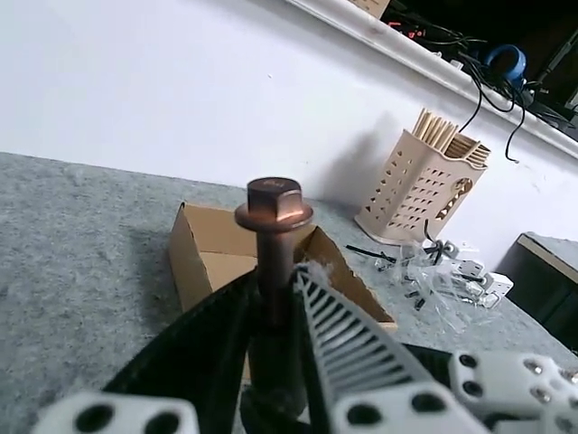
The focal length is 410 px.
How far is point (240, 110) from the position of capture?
1.651ft

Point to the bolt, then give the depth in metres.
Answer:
[274, 210], 0.113 metres

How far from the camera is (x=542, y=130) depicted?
32.04 inches

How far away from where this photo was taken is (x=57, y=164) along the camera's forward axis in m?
0.418

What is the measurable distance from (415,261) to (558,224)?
29.98 inches

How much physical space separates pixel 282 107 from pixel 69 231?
0.302 meters

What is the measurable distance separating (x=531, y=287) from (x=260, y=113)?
90.4cm

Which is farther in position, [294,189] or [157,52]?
[157,52]

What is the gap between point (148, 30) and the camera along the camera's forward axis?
40.4 centimetres

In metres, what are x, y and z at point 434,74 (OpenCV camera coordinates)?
(0.224, -0.221, 0.630)

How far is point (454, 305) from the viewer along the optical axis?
531 mm

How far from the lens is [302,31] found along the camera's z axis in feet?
1.600

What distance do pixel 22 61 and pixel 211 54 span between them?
0.180 meters

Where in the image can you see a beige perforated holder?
(424, 186)

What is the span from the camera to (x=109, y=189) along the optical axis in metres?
0.418

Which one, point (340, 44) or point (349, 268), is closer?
point (349, 268)

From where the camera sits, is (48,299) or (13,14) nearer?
(48,299)

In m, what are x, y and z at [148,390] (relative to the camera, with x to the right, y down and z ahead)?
(-0.028, 0.034, 0.081)

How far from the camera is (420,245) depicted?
664mm
